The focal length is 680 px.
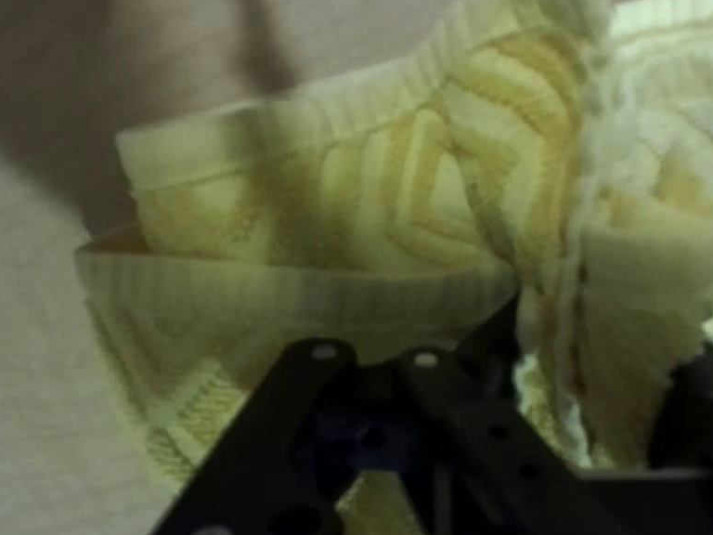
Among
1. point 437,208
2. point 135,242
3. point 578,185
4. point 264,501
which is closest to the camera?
point 264,501

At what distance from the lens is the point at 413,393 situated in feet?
0.369

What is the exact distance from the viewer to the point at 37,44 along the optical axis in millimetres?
175

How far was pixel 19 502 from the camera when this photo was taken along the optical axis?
0.702ft

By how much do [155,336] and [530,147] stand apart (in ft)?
0.313

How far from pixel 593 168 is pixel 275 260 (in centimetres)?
7.6

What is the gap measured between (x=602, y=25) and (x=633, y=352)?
68 mm

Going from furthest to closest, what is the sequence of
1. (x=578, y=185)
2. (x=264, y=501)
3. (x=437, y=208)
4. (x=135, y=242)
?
1. (x=135, y=242)
2. (x=437, y=208)
3. (x=578, y=185)
4. (x=264, y=501)

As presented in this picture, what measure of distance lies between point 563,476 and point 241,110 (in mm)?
114

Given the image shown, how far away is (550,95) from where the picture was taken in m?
0.142

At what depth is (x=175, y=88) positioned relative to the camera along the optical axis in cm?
17.5

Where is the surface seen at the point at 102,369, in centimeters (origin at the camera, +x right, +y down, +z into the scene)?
(-6.9, 2.8, 20.0)

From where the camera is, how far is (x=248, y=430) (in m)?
0.106

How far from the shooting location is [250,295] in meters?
0.156

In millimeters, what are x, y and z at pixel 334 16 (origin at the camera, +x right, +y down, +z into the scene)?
(-5, -61, 166)

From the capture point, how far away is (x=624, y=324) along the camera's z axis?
0.130 m

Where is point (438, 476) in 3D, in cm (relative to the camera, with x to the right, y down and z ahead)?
(1.3, 3.3, 10.9)

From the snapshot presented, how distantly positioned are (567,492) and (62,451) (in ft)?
0.557

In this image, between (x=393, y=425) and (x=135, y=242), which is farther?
(x=135, y=242)

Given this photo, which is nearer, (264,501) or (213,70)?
(264,501)

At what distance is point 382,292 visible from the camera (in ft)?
0.497

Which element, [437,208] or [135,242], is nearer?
[437,208]

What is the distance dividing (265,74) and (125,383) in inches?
3.20
